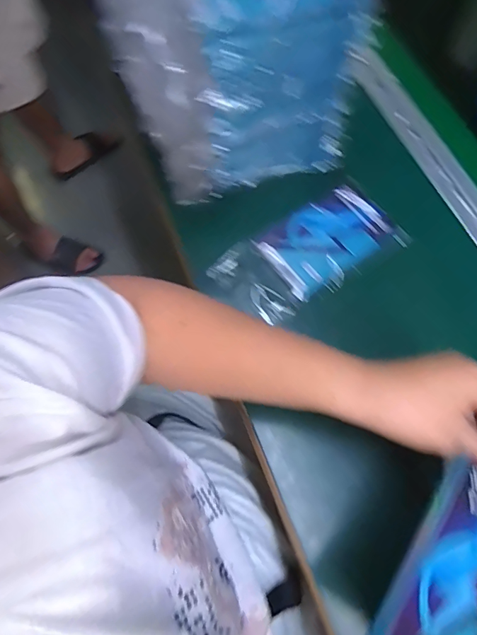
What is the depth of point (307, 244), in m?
0.41
